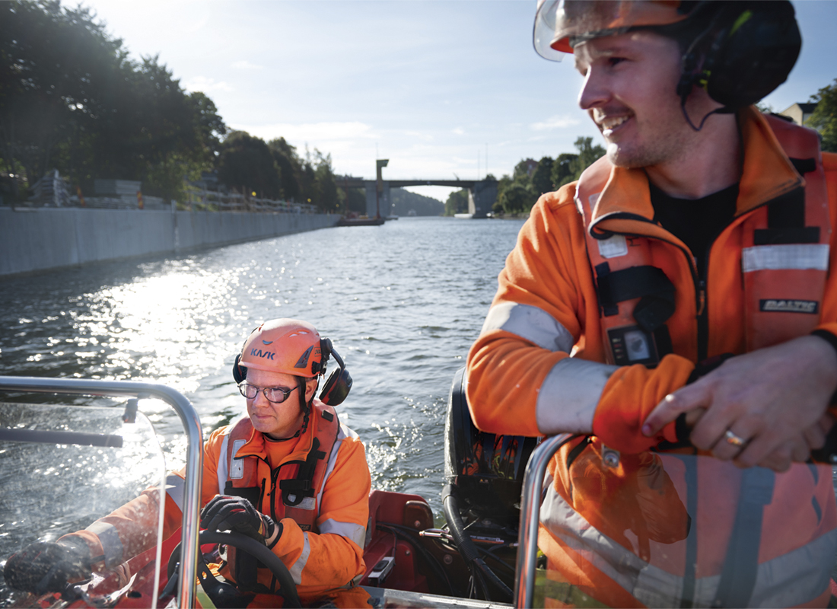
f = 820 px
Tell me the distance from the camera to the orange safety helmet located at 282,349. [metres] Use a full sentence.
In camera coordinates, the orange safety helmet located at 282,349 has a depth of 1.94 m.
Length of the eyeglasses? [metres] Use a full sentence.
The length of the eyeglasses is about 0.14 m.
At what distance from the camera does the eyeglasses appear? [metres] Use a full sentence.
By my estimate, the eyeglasses are 1.91 m from the camera.
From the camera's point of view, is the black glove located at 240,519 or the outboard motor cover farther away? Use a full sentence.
Between the outboard motor cover and the black glove located at 240,519, the object deeper in the scene is the outboard motor cover.
